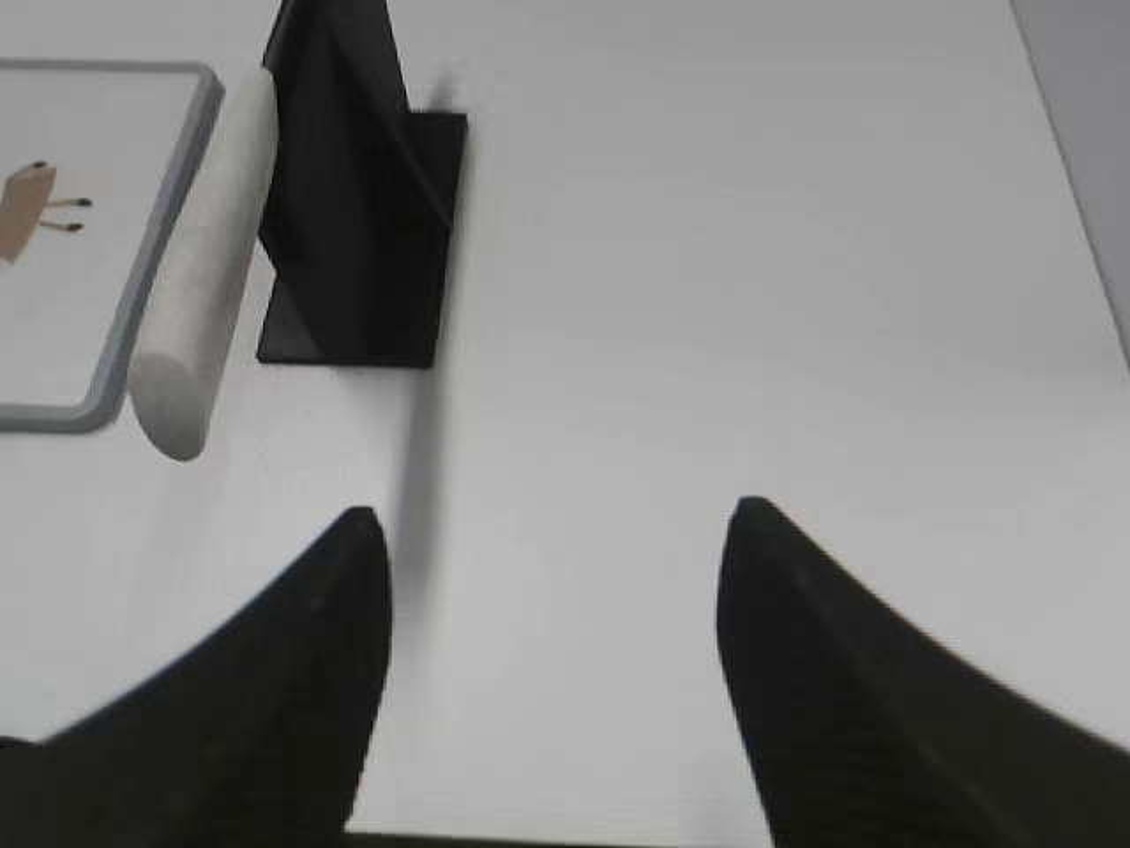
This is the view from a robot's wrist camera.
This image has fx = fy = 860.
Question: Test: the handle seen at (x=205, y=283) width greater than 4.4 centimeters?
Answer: nope

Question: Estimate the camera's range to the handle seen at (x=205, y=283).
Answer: Somewhere near 231 millimeters.

